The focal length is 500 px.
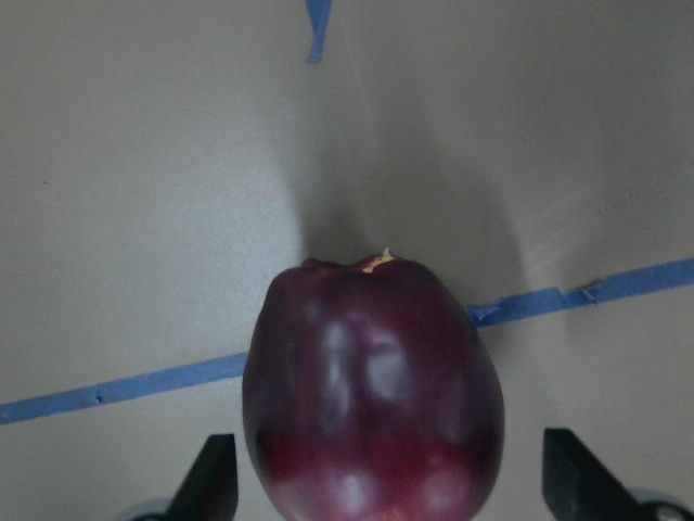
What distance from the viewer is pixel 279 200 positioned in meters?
0.17

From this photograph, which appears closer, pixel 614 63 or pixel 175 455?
pixel 614 63

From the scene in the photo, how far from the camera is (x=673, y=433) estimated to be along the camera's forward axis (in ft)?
0.63

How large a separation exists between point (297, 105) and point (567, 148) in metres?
0.09

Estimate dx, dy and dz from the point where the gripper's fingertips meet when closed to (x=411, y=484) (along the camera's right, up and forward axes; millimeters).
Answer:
(4, 2, -34)

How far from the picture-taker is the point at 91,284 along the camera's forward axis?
19.5cm

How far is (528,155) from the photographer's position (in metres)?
0.16

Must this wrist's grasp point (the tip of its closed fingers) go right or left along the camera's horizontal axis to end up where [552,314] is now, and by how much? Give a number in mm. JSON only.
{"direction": "right", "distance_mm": 61}

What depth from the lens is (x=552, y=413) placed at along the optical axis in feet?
0.64

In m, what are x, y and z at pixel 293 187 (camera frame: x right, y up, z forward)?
(-0.019, 0.025, 0.173)

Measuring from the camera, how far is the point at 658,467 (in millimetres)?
199

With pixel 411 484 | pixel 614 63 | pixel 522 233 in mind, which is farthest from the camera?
pixel 522 233

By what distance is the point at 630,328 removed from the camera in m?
0.18

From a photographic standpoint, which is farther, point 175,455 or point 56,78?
point 175,455

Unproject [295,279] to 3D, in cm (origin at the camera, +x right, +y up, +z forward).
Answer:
(-1.6, -0.5, 14.6)

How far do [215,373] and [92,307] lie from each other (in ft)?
0.18

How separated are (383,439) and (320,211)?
8.1cm

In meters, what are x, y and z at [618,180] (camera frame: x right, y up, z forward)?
(0.086, 0.026, 0.162)

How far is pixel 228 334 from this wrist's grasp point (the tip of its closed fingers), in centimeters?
7.5

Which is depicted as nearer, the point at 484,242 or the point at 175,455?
the point at 484,242

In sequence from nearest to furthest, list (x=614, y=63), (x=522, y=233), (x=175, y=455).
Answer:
(x=614, y=63) < (x=522, y=233) < (x=175, y=455)

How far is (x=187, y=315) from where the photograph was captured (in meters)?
0.20

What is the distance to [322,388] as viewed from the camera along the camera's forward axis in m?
0.13

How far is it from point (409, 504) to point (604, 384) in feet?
0.33

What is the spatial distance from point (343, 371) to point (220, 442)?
4.2 cm

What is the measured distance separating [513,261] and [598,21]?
0.253 feet

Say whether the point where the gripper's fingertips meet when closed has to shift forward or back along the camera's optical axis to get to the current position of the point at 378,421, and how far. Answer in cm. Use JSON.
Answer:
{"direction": "back", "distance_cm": 3.5}
